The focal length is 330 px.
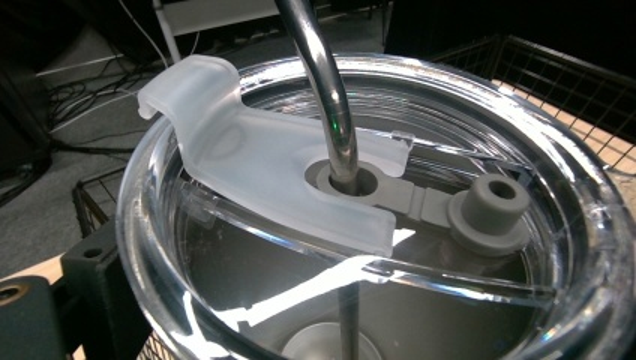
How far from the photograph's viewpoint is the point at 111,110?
5.764 feet

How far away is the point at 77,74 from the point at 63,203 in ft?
3.449

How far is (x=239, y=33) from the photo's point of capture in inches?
89.33

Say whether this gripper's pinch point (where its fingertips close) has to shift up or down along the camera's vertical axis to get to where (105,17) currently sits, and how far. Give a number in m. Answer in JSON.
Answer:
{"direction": "up", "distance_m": 0.911}

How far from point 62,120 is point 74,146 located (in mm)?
256

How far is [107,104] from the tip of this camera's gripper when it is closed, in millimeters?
2110

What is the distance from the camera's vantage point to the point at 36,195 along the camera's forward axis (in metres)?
1.342

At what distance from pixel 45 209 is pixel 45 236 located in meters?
0.150

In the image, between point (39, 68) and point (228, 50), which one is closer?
point (39, 68)

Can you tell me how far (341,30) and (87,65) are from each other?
5.392ft

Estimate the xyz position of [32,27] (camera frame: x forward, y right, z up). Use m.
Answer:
(1.739, -1.536, 0.820)

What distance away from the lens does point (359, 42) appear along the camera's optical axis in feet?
7.114

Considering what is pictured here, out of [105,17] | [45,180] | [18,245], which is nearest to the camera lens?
[18,245]

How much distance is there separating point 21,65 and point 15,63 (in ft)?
0.312

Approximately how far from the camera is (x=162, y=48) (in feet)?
6.408

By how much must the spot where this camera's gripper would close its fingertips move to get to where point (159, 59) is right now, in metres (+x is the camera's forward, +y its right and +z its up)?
(1.899, -0.995, 0.760)

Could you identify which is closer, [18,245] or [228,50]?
[18,245]

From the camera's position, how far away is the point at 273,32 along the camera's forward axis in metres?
2.372

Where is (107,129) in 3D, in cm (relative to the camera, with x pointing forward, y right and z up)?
(163.9, -106.9, 25.6)

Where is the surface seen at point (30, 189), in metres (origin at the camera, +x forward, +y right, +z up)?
(1.365, -1.215, -0.040)

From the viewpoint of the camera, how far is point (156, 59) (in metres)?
2.014

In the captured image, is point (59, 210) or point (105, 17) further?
point (105, 17)

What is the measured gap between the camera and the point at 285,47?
2.264 m

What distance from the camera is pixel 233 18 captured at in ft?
6.301

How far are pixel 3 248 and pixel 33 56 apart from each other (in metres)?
1.224

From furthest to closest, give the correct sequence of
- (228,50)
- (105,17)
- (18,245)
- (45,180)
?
1. (228,50)
2. (105,17)
3. (45,180)
4. (18,245)
